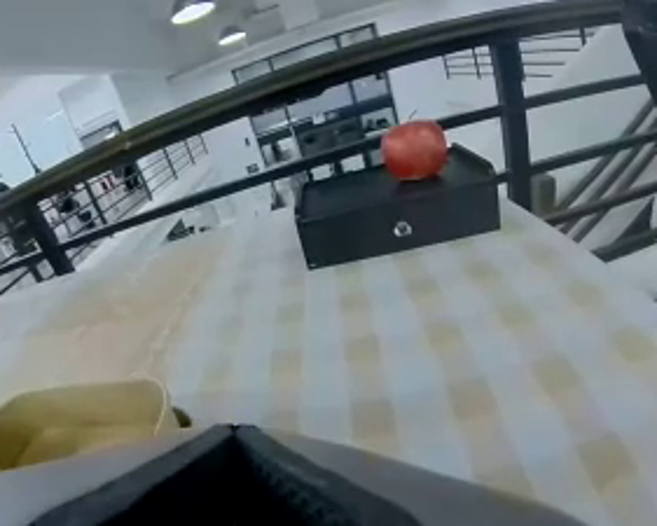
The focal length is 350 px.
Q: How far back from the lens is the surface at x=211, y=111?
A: Roughly 0.767 meters from the viewpoint.
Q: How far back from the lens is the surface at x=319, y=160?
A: Roughly 0.899 meters from the viewpoint.
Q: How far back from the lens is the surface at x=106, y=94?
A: Roughly 3.990 meters from the viewpoint.
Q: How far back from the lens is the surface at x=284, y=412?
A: Roughly 0.271 meters from the viewpoint.
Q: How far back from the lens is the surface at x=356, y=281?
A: Roughly 0.417 meters from the viewpoint.
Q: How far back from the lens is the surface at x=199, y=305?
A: Roughly 0.445 meters from the viewpoint.
